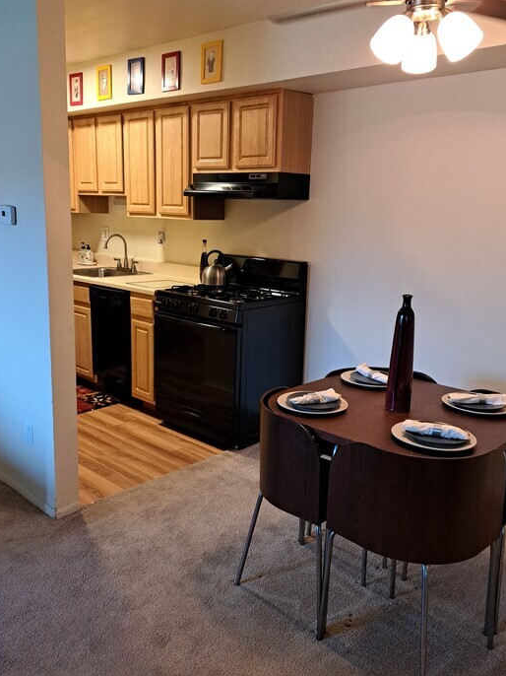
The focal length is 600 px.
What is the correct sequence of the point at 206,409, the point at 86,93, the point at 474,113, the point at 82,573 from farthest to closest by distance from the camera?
the point at 86,93 → the point at 206,409 → the point at 474,113 → the point at 82,573

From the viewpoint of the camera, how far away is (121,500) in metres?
3.11

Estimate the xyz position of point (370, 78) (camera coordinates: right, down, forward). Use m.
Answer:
(0.64, -1.42, 3.25)

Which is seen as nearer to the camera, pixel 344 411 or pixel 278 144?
pixel 344 411

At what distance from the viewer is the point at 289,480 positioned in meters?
2.17

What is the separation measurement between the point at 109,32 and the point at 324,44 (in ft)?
4.71

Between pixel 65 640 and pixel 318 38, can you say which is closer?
pixel 65 640

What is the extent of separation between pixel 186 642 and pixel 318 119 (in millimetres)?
2998

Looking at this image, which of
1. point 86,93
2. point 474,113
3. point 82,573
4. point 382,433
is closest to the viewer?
point 382,433

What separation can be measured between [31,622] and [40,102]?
6.83ft

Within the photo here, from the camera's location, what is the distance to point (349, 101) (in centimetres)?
357

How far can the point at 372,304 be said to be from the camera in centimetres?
364

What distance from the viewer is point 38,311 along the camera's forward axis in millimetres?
2771

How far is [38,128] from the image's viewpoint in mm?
2554

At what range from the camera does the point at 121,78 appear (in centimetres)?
423

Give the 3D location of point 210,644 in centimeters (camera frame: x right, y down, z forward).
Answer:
(-15, 108, 211)

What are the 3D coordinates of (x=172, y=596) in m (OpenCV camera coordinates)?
(-0.32, 1.02, 2.36)

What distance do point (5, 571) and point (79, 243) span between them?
3.91 metres

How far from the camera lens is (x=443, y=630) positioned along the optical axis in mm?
2228

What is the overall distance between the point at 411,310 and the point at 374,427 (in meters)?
0.45

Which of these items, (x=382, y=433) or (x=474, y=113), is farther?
(x=474, y=113)

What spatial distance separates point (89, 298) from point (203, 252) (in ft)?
3.18

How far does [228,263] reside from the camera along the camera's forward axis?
4352 millimetres
